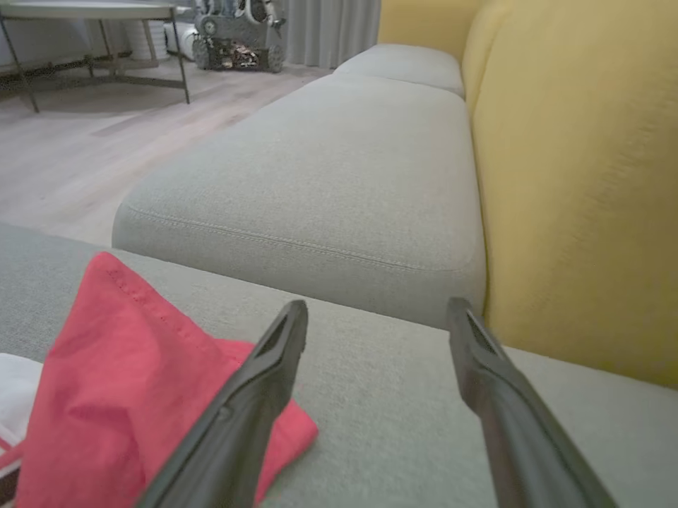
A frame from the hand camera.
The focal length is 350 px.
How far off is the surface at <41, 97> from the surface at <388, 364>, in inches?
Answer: 102.9 in
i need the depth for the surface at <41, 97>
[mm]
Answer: 2049 mm
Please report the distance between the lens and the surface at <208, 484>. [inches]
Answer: 2.2 in
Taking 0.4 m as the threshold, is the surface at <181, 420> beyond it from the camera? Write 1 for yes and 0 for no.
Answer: 0
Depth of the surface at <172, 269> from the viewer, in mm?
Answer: 381 mm
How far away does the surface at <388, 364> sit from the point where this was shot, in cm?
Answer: 26.6 cm
